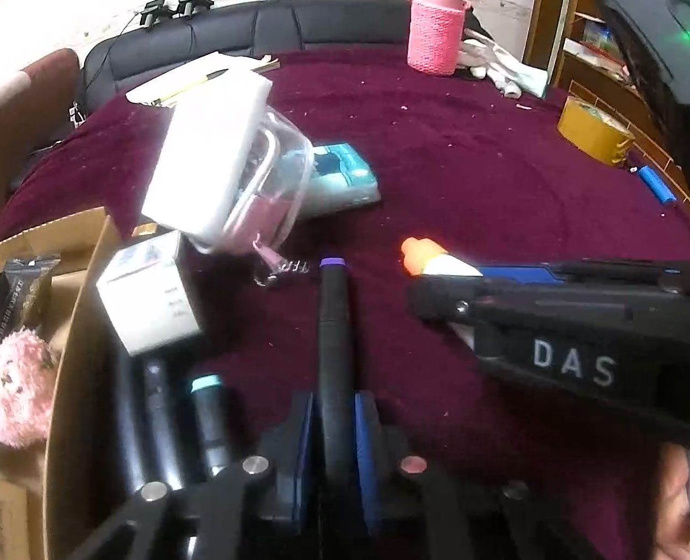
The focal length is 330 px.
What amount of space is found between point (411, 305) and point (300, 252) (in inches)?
2.66

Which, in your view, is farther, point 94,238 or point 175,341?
point 94,238

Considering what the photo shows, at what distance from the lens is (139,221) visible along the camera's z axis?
0.654 ft

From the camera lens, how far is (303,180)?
149 millimetres

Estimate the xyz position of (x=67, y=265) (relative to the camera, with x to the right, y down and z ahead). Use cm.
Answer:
(-17.8, -1.5, 16.0)

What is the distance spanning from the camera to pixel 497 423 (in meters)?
0.122

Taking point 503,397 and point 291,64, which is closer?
point 503,397

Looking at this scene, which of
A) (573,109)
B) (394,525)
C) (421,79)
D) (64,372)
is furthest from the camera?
(421,79)

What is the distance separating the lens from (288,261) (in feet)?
0.572

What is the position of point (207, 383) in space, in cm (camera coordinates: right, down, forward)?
(-5.3, 3.9, 11.7)

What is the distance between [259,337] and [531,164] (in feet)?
0.940

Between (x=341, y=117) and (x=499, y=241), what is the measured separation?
0.647ft

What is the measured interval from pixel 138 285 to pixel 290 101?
30.1 centimetres

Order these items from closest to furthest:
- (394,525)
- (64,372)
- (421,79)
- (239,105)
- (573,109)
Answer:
(394,525)
(64,372)
(239,105)
(573,109)
(421,79)

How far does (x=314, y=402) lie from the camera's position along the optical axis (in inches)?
4.45

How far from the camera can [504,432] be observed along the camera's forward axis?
0.120 metres

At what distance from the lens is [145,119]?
322 millimetres

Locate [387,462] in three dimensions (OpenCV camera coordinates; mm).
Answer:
(12, 48, 79)

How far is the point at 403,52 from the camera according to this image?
1.680 ft

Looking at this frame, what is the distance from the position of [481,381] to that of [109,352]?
171 millimetres

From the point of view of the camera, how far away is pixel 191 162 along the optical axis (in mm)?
142

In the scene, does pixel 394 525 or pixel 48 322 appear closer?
pixel 394 525

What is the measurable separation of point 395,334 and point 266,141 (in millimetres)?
105
